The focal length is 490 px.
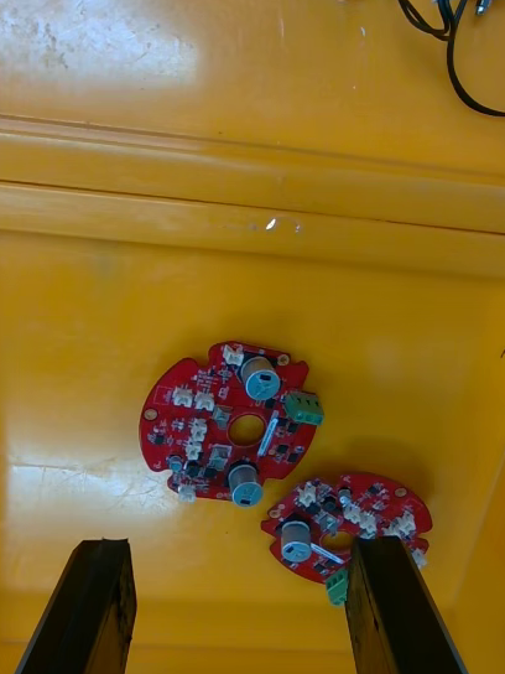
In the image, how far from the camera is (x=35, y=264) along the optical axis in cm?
21.8

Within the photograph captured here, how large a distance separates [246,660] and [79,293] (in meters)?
0.258

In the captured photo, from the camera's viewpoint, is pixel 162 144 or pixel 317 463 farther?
pixel 317 463

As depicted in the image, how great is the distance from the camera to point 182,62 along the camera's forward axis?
7.73 inches

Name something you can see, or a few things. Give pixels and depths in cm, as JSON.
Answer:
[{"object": "yellow bin", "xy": [71, 310], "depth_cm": 22.8}]

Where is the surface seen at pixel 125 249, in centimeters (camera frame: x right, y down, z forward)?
(-5.7, -3.9, 21.8)

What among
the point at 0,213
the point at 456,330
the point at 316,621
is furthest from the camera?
the point at 316,621

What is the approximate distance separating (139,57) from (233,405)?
161 millimetres

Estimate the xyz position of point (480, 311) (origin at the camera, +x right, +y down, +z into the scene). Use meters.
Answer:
(0.113, -0.013, 0.241)

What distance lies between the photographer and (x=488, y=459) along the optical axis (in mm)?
273

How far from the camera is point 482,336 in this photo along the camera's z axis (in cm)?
24.6

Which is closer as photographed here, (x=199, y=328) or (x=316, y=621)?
(x=199, y=328)

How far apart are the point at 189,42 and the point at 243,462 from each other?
19.8cm

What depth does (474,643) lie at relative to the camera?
28.8 cm

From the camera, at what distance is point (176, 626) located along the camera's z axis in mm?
309

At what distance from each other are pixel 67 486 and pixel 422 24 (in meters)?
0.278

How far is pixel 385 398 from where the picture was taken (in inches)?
10.07

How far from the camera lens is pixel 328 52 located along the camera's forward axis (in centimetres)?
19.8
